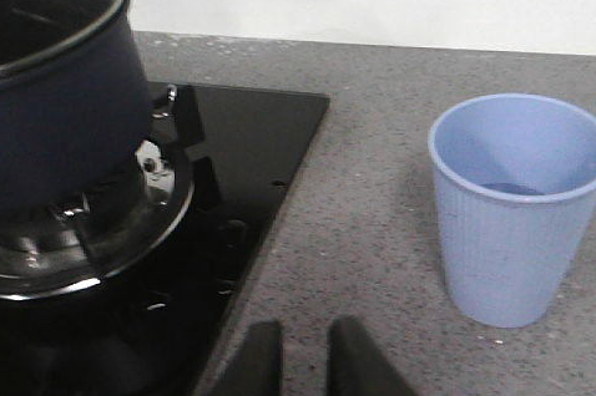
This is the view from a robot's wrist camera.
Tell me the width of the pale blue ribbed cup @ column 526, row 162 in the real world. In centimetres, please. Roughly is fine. 8 centimetres
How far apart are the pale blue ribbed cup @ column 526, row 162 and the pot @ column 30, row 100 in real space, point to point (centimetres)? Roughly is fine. 25 centimetres
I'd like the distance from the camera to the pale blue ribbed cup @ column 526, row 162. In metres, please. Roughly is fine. 0.32 metres
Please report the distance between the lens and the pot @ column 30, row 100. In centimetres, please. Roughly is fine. 30 centimetres
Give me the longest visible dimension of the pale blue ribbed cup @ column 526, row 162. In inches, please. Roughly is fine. 5 inches
